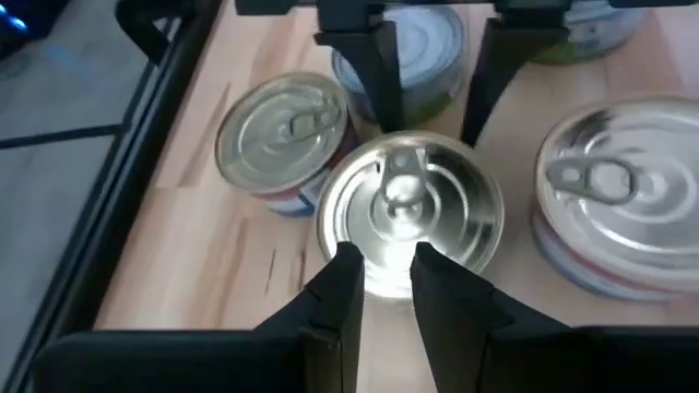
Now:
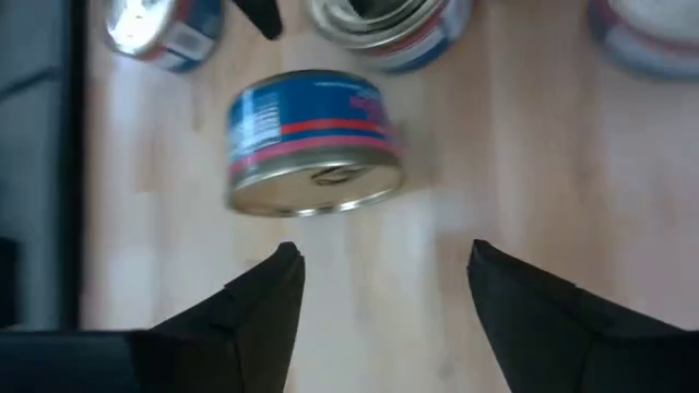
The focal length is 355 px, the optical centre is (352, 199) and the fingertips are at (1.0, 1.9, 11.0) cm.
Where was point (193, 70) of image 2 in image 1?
[306, 217]
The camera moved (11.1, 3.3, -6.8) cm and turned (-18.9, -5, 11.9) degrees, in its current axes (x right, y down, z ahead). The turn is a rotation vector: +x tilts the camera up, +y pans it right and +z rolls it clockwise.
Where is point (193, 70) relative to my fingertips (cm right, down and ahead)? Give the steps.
Match in image 1: (306, 217)
Lens distortion: small
Corrected for the turn = (306, 217) rotated by (18.9, 5, -11.9) degrees = (329, 105)
Shift in x = 329 - 193 = 136 px
Pixels from centre = 329 - 352 = -23 px
Depth = (focal length * move right - pixels from centre * move ahead) / shift = (355 * 11.1 - (-23) * (-6.8)) / 136 = (3940.5 - 156.4) / 136 = 3784.1 / 136 = 27.8 cm
Right of the camera ≈ -12.6 cm
Down from the camera ≈ -10.2 cm
Offset = (right, down, depth) - fingertips = (-12.6, -10.2, 27.8) - (1.0, 1.9, 11.0) = (-13.6, -12.1, 16.8) cm
Is that point where the fingertips would close? no
